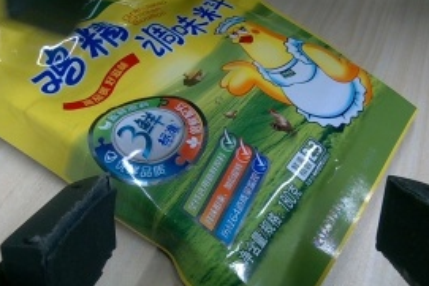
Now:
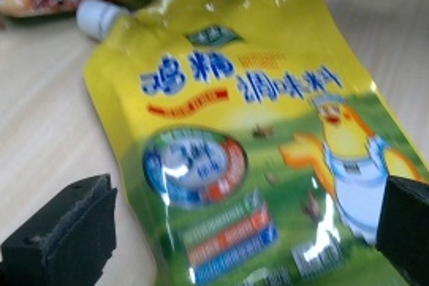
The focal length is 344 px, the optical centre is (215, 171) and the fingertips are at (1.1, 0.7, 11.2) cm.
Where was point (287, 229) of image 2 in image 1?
[271, 150]
